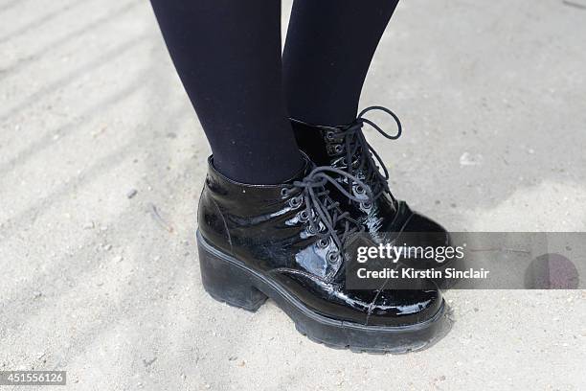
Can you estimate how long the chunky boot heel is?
8 centimeters.

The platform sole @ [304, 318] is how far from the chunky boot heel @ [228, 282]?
9 centimeters.

